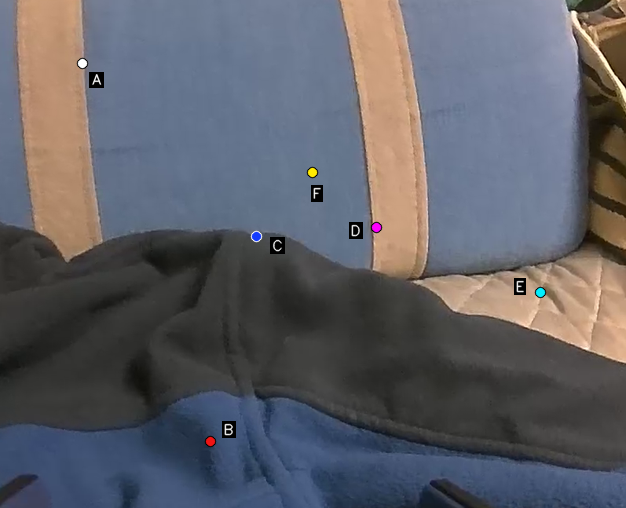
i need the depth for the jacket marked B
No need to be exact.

Approximately 243 millimeters.

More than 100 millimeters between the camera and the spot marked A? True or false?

True.

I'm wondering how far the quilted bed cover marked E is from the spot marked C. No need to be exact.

Approximately 212 millimeters.

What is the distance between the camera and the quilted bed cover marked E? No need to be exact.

Approximately 400 millimeters.

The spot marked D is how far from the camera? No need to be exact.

Approximately 392 millimeters.

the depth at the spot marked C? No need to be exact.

Approximately 326 millimeters.

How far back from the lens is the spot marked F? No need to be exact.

Approximately 376 millimeters.

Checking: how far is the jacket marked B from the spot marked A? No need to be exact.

Approximately 248 millimeters.

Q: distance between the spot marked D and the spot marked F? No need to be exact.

Approximately 57 millimeters.

